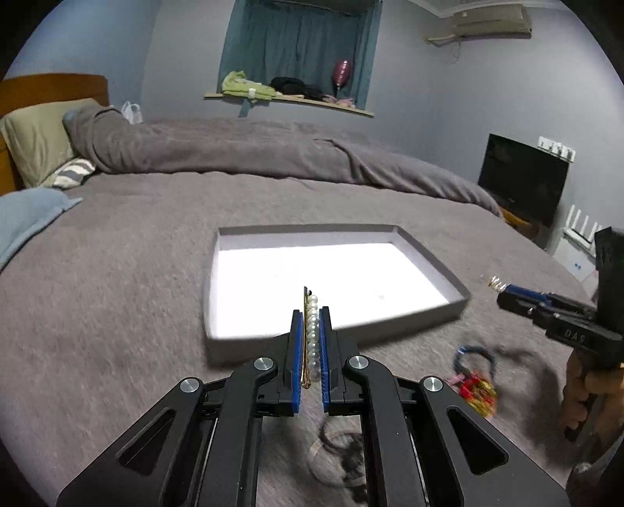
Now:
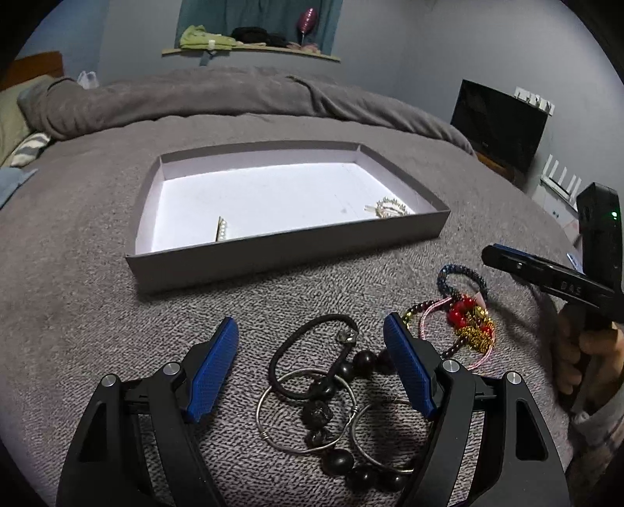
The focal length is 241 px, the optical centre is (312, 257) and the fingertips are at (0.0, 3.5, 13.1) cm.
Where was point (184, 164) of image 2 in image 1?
[239, 239]
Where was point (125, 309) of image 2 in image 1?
[195, 372]
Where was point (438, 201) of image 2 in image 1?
[461, 286]
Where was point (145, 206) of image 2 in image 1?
[211, 281]
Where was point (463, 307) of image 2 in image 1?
[471, 382]
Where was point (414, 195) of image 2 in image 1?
[442, 280]
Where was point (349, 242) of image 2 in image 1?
[385, 331]
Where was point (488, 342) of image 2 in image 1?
[489, 411]
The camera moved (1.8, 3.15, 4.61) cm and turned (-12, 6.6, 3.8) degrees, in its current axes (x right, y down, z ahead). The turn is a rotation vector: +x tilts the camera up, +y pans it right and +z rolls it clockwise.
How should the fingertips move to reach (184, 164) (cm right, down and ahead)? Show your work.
In image 1: (239, 239)
Lens distortion: too large to triangulate
Depth ≈ 25.2 cm
Right of the camera ≈ -15.8 cm
Down from the camera ≈ -11.5 cm
From the fingertips = (right, down, depth) − fingertips = (-15.8, -11.5, 25.2) − (0.0, 3.5, 13.1) = (-15.8, -15.0, 12.1) cm
Is that point where the fingertips would close? no
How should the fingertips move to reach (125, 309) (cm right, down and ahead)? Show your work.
In image 1: (195, 372)
Lens distortion: too large to triangulate
Depth ≈ 12.5 cm
Right of the camera ≈ -12.7 cm
Down from the camera ≈ 3.5 cm
From the fingertips = (right, down, depth) − fingertips = (-12.7, 3.5, 12.5) − (0.0, 3.5, 13.1) = (-12.7, 0.0, -0.6) cm
Is that point where the fingertips would close? no
